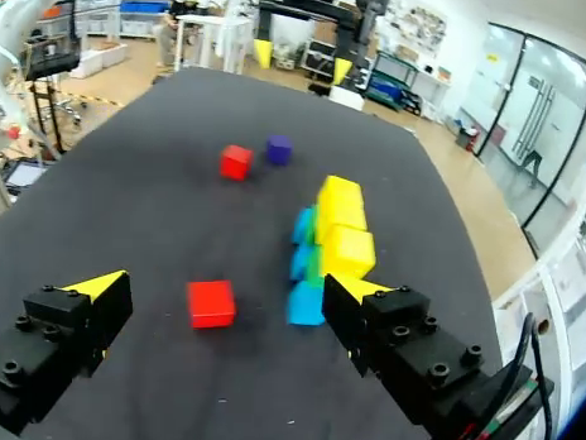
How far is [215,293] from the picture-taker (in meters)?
0.196

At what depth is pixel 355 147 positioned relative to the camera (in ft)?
1.677

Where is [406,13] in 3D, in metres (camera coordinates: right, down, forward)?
(2.068, -3.127, 3.072)

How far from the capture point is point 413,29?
10.636 ft

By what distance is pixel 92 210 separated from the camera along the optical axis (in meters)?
0.229

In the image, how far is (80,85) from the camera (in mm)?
1725

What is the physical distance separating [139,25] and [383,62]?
159.45 inches

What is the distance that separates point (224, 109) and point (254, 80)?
8.72 inches

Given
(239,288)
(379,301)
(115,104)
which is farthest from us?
(115,104)

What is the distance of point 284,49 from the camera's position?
10.575 ft

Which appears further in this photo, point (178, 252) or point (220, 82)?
point (220, 82)

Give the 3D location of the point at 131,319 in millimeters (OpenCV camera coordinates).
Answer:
(-126, 88, 180)

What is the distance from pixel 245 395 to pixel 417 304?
0.165 metres

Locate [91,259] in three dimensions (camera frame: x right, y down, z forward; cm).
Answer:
(-18.3, 4.5, 19.6)

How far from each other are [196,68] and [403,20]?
4.326m

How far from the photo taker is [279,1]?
0.258 m

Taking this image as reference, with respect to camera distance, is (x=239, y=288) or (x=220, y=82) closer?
(x=239, y=288)

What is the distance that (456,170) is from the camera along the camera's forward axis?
2.819 metres

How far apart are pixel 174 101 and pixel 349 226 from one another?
418mm

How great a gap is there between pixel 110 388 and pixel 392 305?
19.8 centimetres

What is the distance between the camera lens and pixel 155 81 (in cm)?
201.1

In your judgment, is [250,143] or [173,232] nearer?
[173,232]

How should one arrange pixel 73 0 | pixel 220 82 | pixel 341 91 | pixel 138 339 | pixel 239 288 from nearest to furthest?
1. pixel 138 339
2. pixel 239 288
3. pixel 220 82
4. pixel 73 0
5. pixel 341 91
